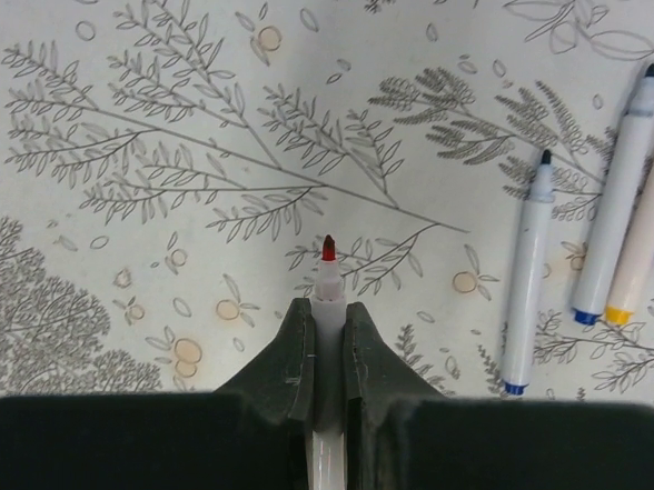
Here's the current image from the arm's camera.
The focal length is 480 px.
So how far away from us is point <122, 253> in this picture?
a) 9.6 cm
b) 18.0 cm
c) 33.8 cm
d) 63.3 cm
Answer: b
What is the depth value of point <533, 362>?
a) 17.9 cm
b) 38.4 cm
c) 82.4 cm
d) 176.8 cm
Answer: a
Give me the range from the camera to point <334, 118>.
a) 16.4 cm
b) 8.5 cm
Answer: a
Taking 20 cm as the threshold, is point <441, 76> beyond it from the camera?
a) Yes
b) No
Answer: b
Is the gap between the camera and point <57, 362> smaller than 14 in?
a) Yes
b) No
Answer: a
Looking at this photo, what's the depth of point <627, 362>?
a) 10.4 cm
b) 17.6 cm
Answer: b
